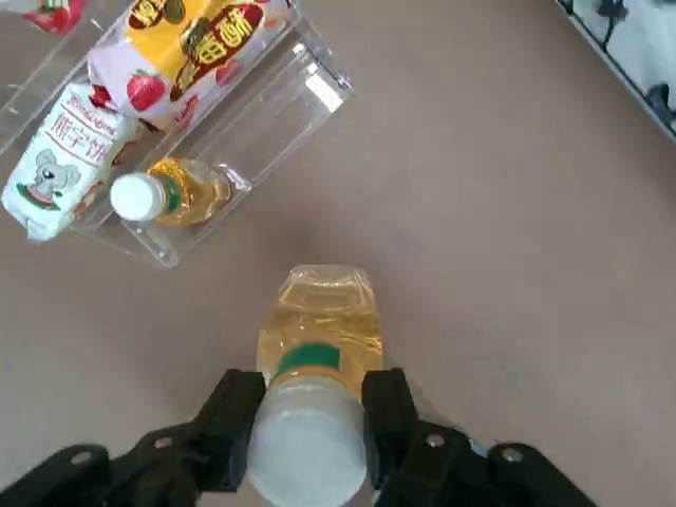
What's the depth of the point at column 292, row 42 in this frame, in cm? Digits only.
46.2

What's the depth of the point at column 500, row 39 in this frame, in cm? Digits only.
45.9

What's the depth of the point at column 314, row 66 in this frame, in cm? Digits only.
46.9

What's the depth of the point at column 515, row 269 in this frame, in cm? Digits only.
50.5

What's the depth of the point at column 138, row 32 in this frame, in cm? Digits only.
30.4

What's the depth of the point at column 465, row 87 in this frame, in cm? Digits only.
46.9

